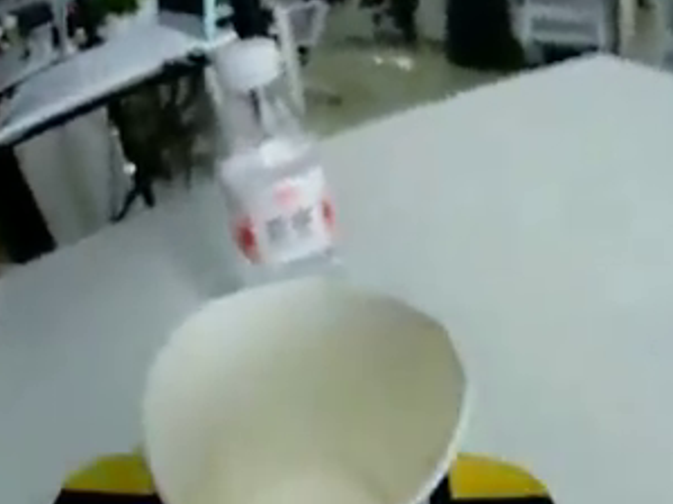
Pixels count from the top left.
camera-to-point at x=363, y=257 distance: 36.1 cm.
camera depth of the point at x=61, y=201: 161.1 cm.
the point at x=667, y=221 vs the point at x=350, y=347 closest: The point at x=350, y=347.
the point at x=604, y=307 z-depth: 28.2 cm.
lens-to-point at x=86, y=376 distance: 28.9 cm.
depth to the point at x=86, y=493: 7.6 cm.
